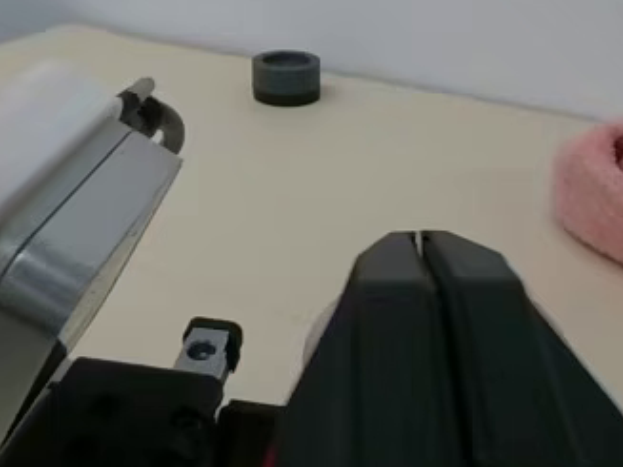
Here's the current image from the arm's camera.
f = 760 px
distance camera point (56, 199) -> 9.0 centimeters
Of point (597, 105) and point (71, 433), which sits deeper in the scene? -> point (597, 105)
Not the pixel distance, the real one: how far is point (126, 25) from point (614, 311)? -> 62.4 centimeters
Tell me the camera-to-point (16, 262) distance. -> 8.7 centimeters
